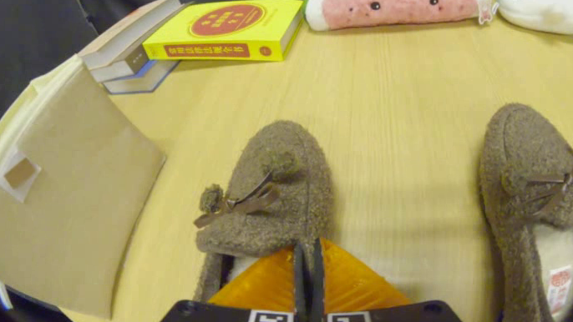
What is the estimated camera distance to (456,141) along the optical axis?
0.22 meters

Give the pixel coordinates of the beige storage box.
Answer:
(63, 201)

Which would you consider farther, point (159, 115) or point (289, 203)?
point (159, 115)

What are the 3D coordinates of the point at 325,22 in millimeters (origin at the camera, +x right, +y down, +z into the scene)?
(58, -254, 374)

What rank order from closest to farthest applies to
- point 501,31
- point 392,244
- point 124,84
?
point 392,244 < point 501,31 < point 124,84

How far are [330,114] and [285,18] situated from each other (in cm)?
24.0

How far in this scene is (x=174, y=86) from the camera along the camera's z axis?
0.44m

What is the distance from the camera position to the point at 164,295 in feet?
0.68

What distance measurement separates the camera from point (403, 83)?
286mm

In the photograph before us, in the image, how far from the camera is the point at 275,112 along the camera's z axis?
31.5 centimetres

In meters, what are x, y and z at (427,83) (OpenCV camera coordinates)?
(0.166, -0.103, 0.275)

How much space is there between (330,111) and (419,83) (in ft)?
0.39

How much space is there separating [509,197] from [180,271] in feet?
0.90

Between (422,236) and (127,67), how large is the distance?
0.53 meters

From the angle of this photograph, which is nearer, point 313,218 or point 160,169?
point 313,218

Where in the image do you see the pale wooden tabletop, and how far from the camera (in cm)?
(401, 93), 27.7 cm

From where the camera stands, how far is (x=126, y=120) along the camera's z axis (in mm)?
256

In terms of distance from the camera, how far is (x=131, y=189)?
26.8cm

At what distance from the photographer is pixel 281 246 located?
0.14 m
